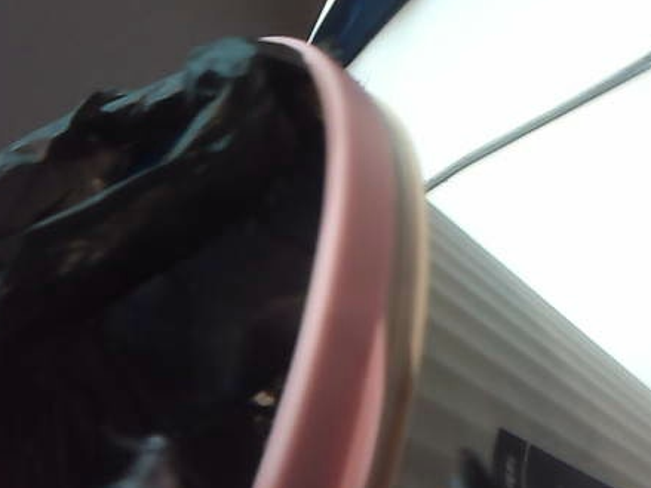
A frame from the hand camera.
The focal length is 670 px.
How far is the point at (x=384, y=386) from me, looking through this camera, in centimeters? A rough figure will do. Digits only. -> 12
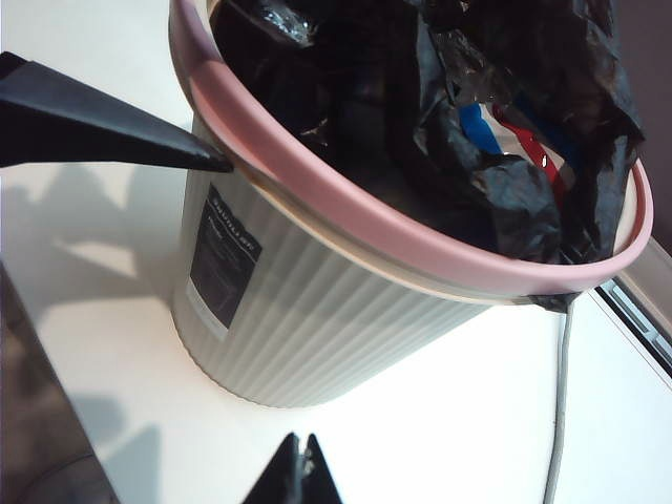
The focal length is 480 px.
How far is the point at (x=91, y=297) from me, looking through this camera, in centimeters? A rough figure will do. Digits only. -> 37
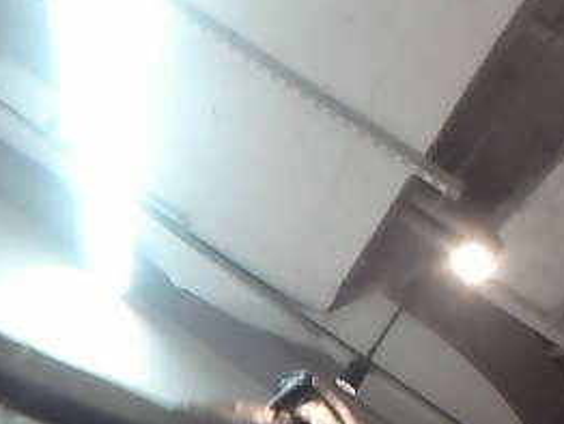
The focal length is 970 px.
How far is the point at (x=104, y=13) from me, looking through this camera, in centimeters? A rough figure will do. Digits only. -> 323
